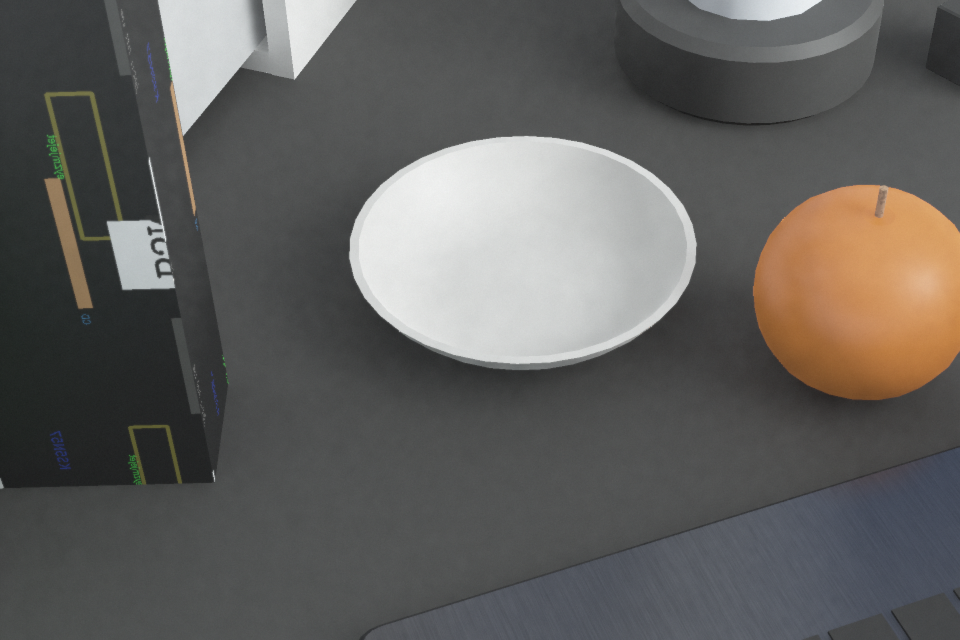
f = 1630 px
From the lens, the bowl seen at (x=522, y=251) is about 21.9 in away.
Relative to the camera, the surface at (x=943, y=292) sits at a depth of 18.4 in.
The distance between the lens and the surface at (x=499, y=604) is 17.3 in.
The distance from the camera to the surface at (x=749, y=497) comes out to 18.9 in.
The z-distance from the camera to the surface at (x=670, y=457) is 19.3 in.
